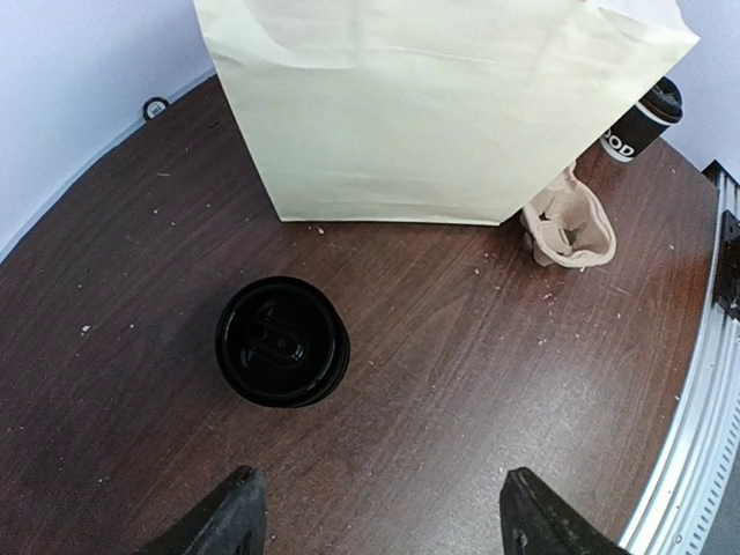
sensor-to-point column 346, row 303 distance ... 336 mm.
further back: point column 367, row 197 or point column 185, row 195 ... Point column 185, row 195.
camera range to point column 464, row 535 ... 269 mm.
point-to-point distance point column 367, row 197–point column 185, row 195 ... 201 mm.
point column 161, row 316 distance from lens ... 313 mm.
